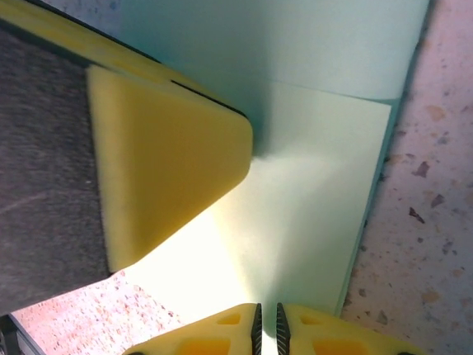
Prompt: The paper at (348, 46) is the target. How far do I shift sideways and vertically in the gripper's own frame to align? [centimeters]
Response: 1.7 centimeters right; 7.1 centimeters up

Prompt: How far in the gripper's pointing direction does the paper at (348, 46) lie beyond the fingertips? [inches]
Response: 0.3 inches

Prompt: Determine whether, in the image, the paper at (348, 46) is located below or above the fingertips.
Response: above

